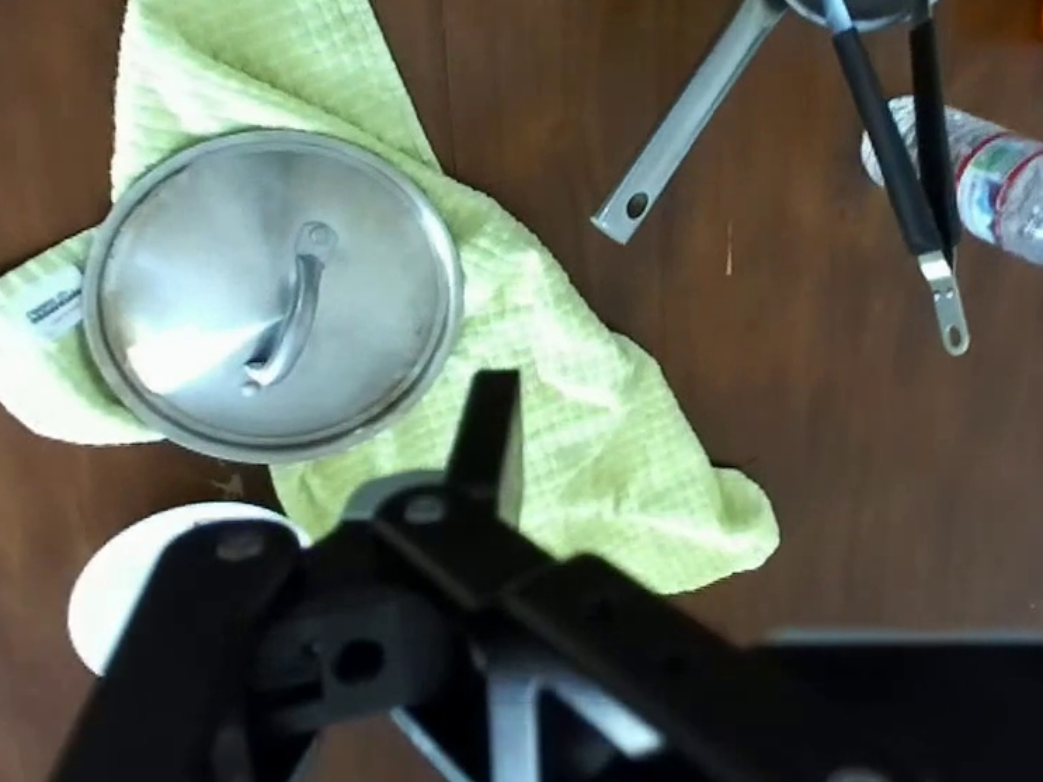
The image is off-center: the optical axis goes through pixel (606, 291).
What is the position of the lid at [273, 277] in cm, measured from the camera along the axes x right, y down, z forward?
Answer:
(-17.4, -0.8, 53.7)
